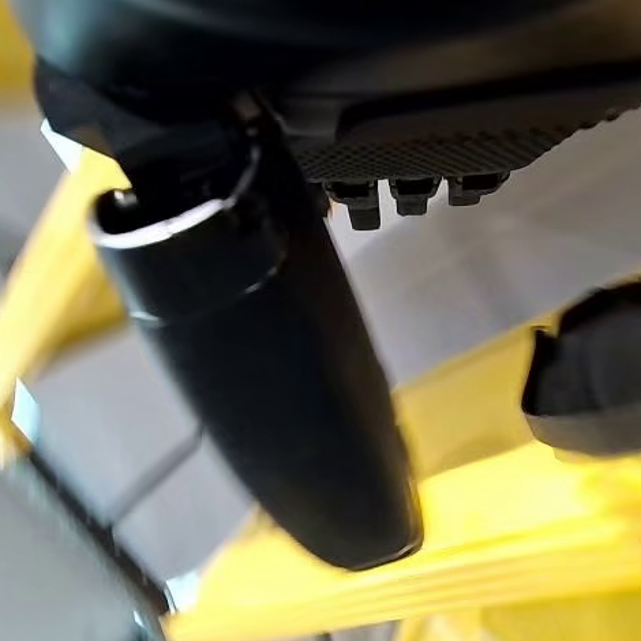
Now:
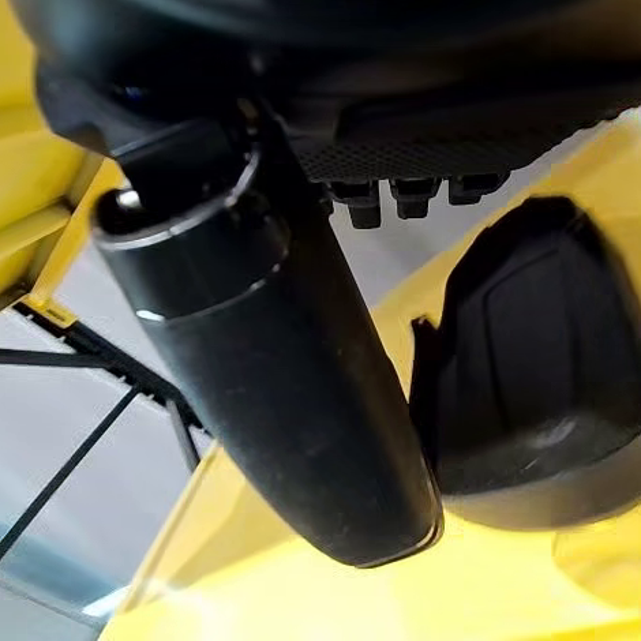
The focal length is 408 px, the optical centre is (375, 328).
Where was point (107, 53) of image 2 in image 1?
on the gripper
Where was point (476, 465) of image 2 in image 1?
[584, 396]
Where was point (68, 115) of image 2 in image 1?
on the gripper
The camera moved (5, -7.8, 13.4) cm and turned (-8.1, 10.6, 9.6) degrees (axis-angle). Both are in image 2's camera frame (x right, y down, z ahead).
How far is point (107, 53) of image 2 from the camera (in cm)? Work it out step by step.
Same point in image 1: it moves with the camera, so can't triangulate
Estimated depth ~ 4.6 cm
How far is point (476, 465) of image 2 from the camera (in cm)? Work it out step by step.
Same point in image 1: (584, 396)
Lens distortion: small
Without the rotation = (584, 396) rotated by (8.1, -10.6, -9.6) degrees = (498, 308)
Shift in y = 308 - 465 = -157 px
Pixels from centre = 308 - 328 = -20 px
Depth = (focal length * move down - pixels from centre * move ahead) / shift = (408 * (-7.8) - (-20) * 13.4) / (-157) = (-3182.4 - (-268)) / (-157) = -2914.4 / (-157) = 18.6 cm
